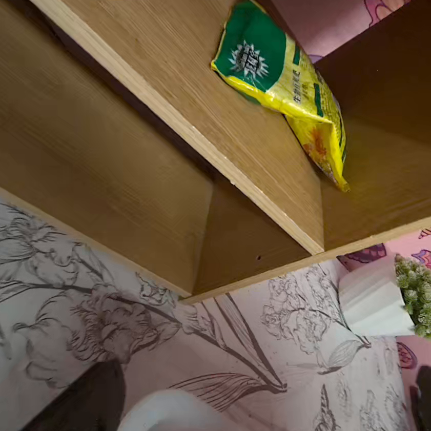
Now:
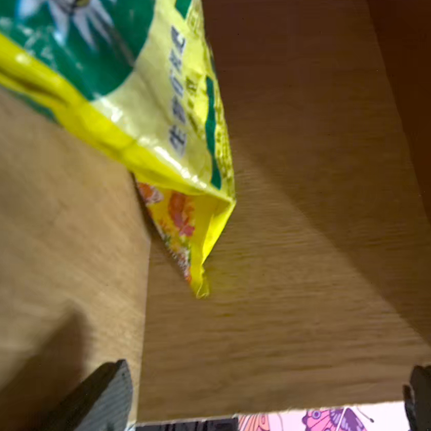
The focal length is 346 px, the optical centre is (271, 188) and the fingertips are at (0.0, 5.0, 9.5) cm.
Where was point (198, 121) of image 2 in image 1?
[310, 97]
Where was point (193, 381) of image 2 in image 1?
[348, 228]
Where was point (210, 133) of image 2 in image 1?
[317, 100]
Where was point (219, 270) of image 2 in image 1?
[354, 178]
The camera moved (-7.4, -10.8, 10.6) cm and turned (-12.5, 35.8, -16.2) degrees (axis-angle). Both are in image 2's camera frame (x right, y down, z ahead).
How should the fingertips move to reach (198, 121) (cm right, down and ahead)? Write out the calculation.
In image 1: (310, 97)
Lens distortion: small
Without the rotation = (310, 97) rotated by (12.5, -35.8, 16.2) degrees = (116, -25)
Shift in y = -25 - 121 = -146 px
Pixels from centre = -25 - 188 = -213 px
Depth = (focal length * move down - pixels from centre * move ahead) / shift = (346 * (-10.8) - (-213) * 10.6) / (-146) = (-3736.8 - (-2257.8)) / (-146) = -1479 / (-146) = 10.1 cm
Right of the camera: about -2.1 cm
Down from the camera: about -1.8 cm
From the fingertips = (right, down, depth) - fingertips = (-2.1, -1.8, 10.1) - (0.0, 5.0, 9.5) = (-2.1, -6.8, 0.6) cm
If I closed now, would that point be between the fingertips? no
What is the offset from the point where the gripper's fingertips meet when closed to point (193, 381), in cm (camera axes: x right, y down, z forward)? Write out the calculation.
In image 1: (348, 228)
Lens distortion: small
Without the rotation = (348, 228) rotated by (12.5, -35.8, 16.2) degrees = (121, 139)
Shift in y = 139 - 381 = -242 px
Pixels from centre = 139 - 188 = -49 px
Depth = (focal length * move down - pixels from centre * move ahead) / shift = (346 * (-10.8) - (-49) * 10.6) / (-242) = (-3736.8 - (-519.4)) / (-242) = -3217.4 / (-242) = 13.3 cm
Right of the camera: about -3.0 cm
Down from the camera: about 7.0 cm
From the fingertips = (right, down, depth) - fingertips = (-3.0, 7.0, 13.3) - (0.0, 5.0, 9.5) = (-3.0, 2.0, 3.8) cm
If I closed now, would that point be between the fingertips? no
